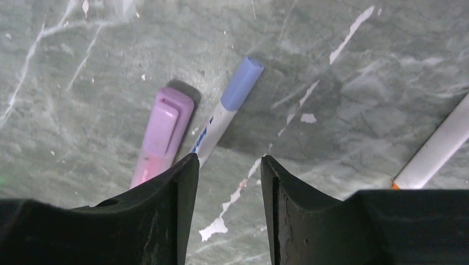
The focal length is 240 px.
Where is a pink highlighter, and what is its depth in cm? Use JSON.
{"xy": [163, 135], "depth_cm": 14.7}
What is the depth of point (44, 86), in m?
0.169
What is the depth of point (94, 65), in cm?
15.4
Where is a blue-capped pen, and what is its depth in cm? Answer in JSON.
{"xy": [227, 110], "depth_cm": 13.9}
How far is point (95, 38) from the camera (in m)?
0.145
